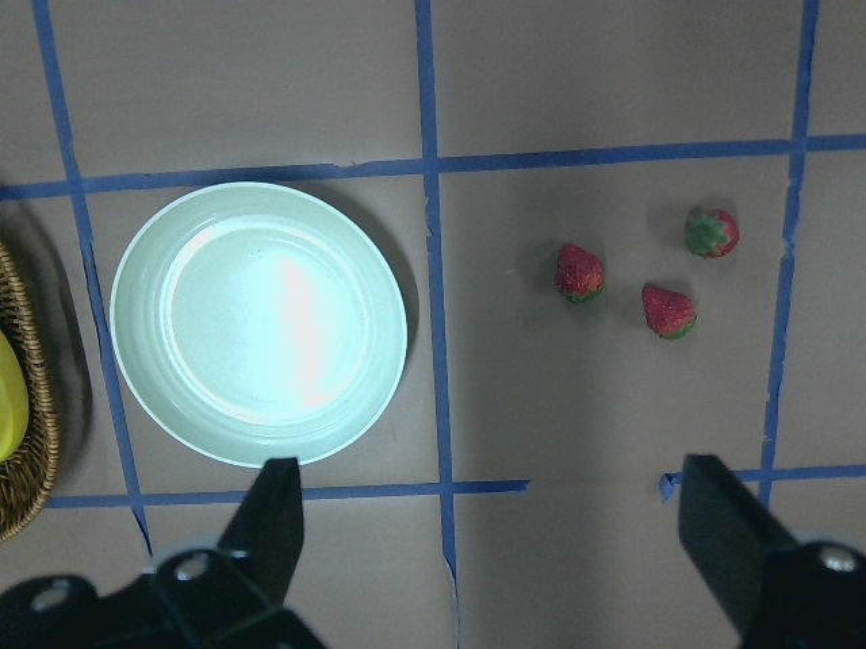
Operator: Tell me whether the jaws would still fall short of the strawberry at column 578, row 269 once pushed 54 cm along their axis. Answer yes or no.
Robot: No
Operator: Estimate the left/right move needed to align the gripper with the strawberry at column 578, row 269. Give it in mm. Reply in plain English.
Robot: The lateral move that lines the hand up with the strawberry at column 578, row 269 is 69 mm right.
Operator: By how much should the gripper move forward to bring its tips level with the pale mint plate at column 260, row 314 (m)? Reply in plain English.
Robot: In the pointing direction, the distance still to close between the jaws and the pale mint plate at column 260, row 314 is 0.275 m.
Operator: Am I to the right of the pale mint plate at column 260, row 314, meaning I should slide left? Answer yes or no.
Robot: Yes
